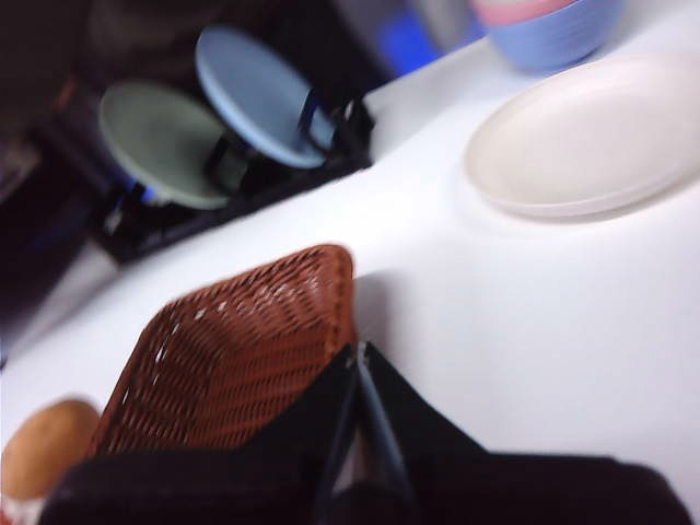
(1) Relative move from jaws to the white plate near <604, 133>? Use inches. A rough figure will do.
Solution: Right 8 inches, up 1 inch, forward 12 inches
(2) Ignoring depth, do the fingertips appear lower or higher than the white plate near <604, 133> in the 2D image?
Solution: Lower
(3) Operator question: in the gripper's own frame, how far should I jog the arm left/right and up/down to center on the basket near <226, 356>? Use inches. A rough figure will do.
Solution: Left 4 inches, down 6 inches
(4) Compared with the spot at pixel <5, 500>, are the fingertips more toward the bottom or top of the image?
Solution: Top
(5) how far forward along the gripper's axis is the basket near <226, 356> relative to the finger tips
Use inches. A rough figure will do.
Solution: 10 inches
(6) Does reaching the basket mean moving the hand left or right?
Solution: Left
